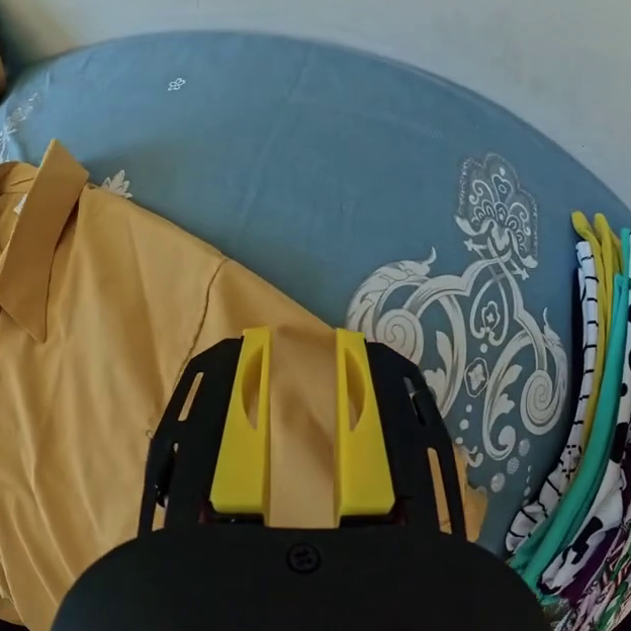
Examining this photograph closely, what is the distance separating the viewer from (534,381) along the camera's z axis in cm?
24.9

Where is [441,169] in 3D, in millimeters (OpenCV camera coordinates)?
(141, -165, 280)

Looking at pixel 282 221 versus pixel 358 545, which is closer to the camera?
pixel 358 545

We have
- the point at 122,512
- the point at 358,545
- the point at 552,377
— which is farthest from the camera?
the point at 552,377

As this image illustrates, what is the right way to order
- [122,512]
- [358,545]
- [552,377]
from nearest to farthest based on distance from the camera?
[358,545]
[122,512]
[552,377]

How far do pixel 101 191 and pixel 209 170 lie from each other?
130mm

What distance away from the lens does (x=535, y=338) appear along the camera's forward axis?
0.838ft

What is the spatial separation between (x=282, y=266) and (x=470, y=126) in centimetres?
31.1

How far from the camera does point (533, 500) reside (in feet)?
0.744

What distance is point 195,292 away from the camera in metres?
0.234

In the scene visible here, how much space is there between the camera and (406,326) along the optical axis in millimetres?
252

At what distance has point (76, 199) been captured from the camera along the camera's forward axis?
0.234 metres

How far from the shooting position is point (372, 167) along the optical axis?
277 millimetres

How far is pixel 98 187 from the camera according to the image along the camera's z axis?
266 mm

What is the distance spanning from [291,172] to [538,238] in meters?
0.294

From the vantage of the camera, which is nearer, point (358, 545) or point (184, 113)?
point (358, 545)

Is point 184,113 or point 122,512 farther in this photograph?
point 184,113

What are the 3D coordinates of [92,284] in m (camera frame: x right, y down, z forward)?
(-0.223, -0.036, 0.232)

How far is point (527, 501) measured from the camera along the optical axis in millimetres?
226

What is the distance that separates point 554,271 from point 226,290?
0.365 meters

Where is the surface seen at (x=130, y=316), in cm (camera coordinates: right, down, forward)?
(-17.5, -0.3, 23.6)

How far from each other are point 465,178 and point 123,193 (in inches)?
15.32

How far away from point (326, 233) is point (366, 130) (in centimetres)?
14.2
